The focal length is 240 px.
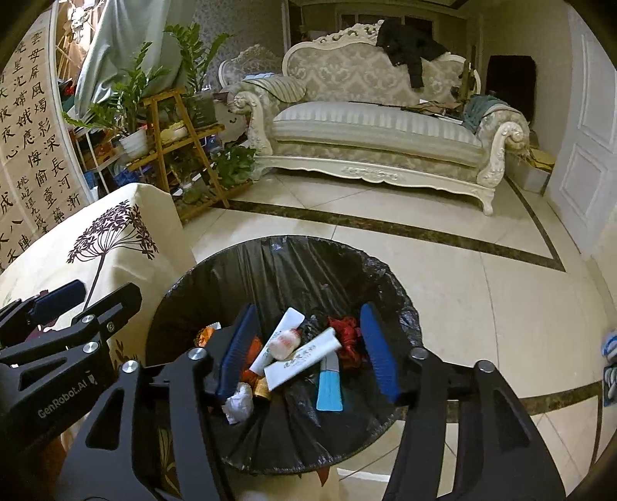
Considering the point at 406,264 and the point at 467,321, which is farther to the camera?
the point at 406,264

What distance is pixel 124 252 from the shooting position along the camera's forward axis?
19.5cm

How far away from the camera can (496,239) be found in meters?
1.050

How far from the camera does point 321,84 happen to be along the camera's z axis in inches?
60.89

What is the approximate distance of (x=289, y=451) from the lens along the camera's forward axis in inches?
5.12

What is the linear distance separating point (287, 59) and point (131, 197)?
6.695 ft

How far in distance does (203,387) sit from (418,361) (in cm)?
7.1

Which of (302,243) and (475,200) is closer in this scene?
(302,243)

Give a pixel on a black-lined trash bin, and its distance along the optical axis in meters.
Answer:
(293, 266), 0.300 meters

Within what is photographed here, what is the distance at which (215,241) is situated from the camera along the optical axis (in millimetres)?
1158

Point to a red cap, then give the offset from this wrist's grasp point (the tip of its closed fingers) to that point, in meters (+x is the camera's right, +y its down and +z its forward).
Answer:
[284, 342], offset (-0.029, 0.067, 0.120)

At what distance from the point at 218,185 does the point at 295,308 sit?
1.205 meters

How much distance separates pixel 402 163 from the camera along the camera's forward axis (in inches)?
48.45

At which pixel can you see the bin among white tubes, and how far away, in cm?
[305, 358], 22.4 cm

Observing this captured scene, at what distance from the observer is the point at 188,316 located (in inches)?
9.97

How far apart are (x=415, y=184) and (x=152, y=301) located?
1401 mm

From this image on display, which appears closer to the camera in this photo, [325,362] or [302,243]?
[325,362]

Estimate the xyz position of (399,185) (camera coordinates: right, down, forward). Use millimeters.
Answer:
(538, -381, 1321)

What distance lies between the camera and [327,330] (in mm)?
247

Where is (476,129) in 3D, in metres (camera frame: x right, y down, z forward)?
(0.977, -0.701, 1.010)

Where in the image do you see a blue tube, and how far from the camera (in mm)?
(329, 385), 201 mm
